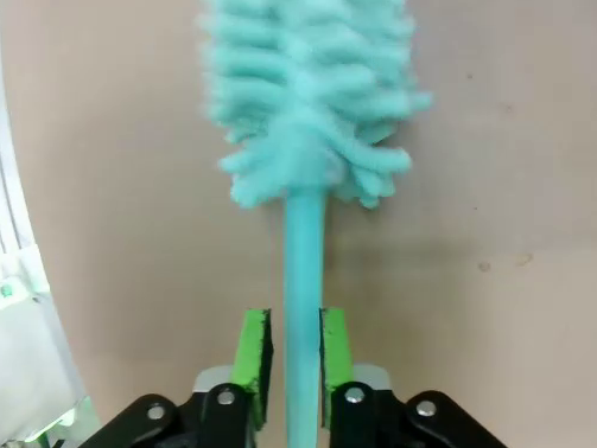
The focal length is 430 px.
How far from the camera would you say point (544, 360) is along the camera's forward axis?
0.698 feet

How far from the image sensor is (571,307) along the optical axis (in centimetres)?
20.7

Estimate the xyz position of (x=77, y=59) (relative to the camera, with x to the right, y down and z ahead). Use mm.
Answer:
(-140, -105, 235)

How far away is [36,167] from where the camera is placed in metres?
0.249

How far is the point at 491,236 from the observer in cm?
21.0

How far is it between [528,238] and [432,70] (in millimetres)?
102

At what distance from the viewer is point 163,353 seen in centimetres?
25.0

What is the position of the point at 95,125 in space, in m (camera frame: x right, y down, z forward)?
(-0.124, -0.061, 0.238)

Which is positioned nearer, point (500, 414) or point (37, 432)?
point (500, 414)

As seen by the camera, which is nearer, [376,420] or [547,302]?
[376,420]

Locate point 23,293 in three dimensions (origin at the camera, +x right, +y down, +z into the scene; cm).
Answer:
(-31.4, 7.9, 41.6)

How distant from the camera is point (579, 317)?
0.206 metres

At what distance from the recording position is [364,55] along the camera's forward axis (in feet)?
0.499

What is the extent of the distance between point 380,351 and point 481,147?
0.122m

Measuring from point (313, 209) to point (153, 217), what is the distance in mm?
119

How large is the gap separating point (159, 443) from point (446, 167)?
183 mm

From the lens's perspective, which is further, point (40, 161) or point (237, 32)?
point (40, 161)

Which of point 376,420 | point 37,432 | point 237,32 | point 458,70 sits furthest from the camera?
point 37,432

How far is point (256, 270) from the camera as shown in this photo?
0.233m

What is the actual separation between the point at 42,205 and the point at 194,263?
11.8 centimetres

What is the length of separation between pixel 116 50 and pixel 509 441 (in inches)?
13.45

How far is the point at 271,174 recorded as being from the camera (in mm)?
156

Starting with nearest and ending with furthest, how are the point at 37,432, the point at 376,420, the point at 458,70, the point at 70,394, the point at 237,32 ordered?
1. the point at 376,420
2. the point at 237,32
3. the point at 458,70
4. the point at 37,432
5. the point at 70,394
